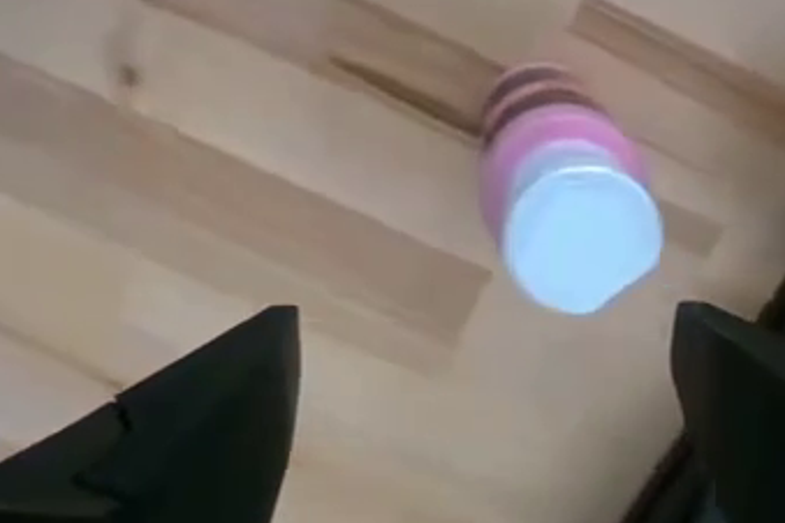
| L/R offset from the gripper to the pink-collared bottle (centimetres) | 1.2 to the right |
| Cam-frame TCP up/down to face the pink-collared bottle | up |
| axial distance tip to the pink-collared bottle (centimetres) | 2.2 |
